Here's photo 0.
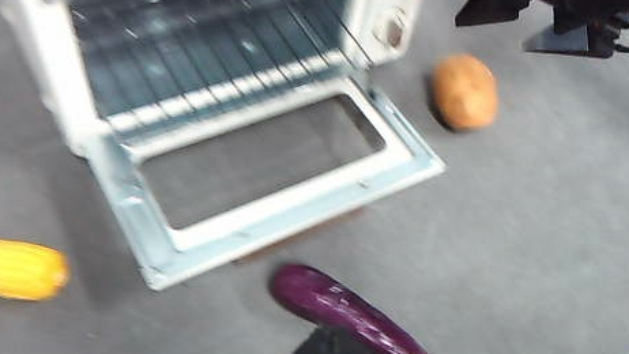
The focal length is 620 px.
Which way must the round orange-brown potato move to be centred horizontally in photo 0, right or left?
left
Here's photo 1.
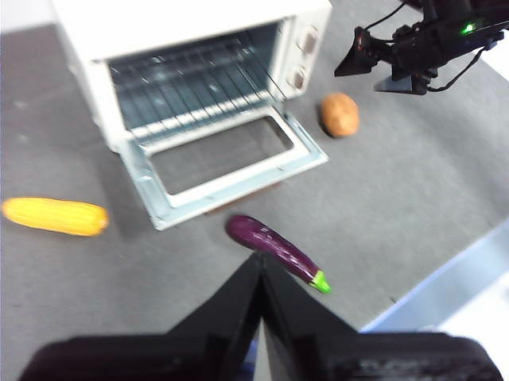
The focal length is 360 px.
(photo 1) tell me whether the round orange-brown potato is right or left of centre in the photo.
right
